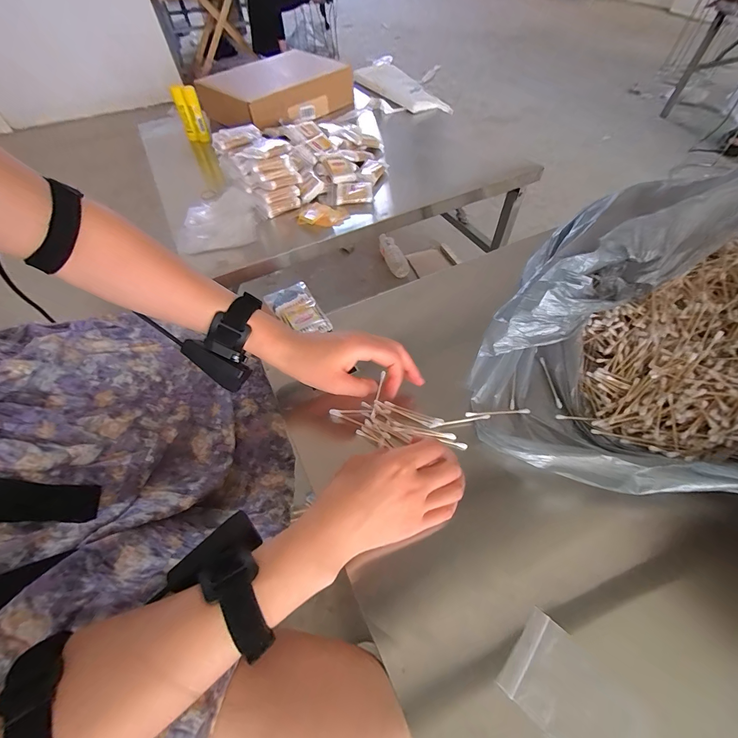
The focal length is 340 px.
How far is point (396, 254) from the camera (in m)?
1.25
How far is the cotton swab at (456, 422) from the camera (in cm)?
38.0
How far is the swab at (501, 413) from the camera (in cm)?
38.4
